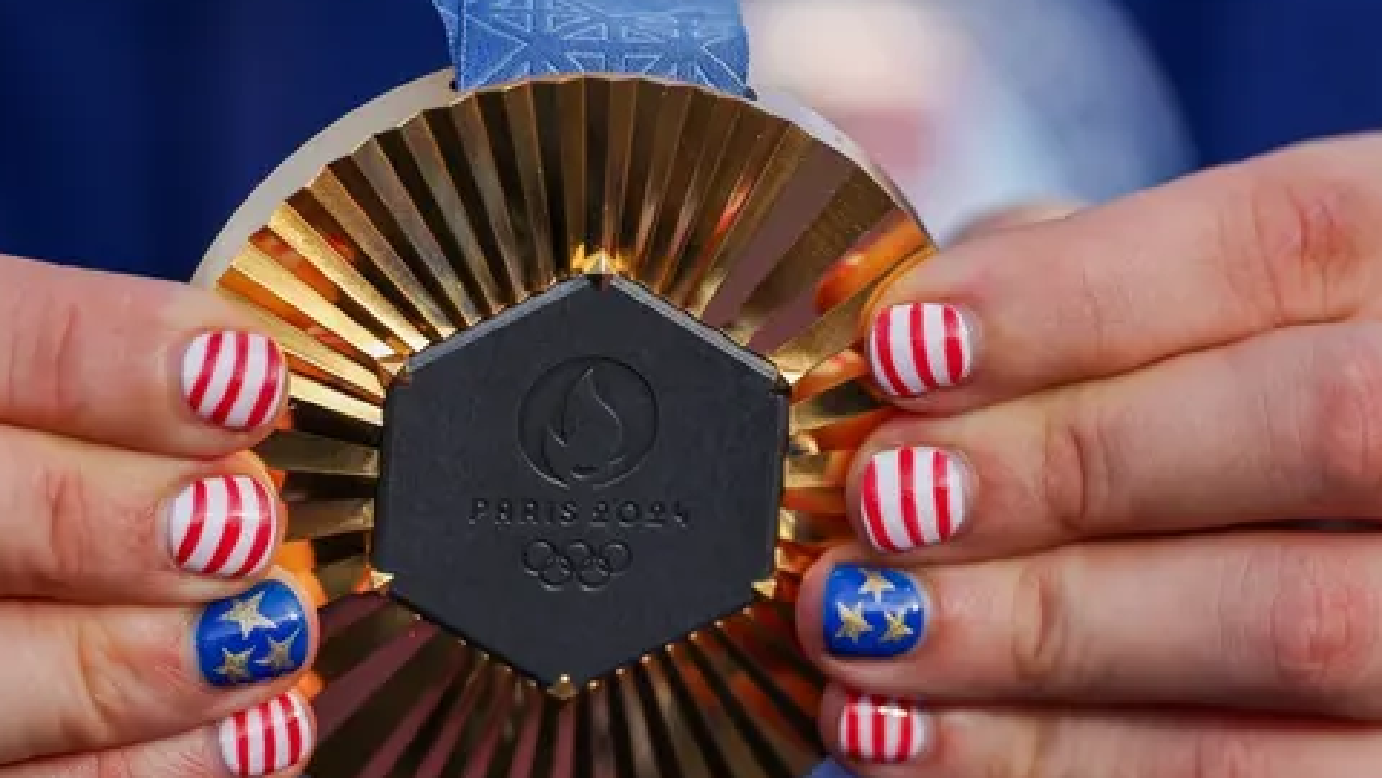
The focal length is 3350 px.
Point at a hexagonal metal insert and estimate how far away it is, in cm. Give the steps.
Pixel: (580, 479)
Endpoints: (372, 551), (784, 410)
Apparent span = √((784 - 372)² + (551 - 410)²) = 435 px
Physical span ≈ 4.8 cm
Distance = focal length × physical span / apparent span = 3350 × 4.8 / 435 = 37.0 cm
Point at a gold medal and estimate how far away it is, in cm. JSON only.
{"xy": [565, 445], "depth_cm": 36.5}
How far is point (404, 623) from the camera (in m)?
0.373
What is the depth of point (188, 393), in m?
0.355
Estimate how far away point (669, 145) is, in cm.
35.7
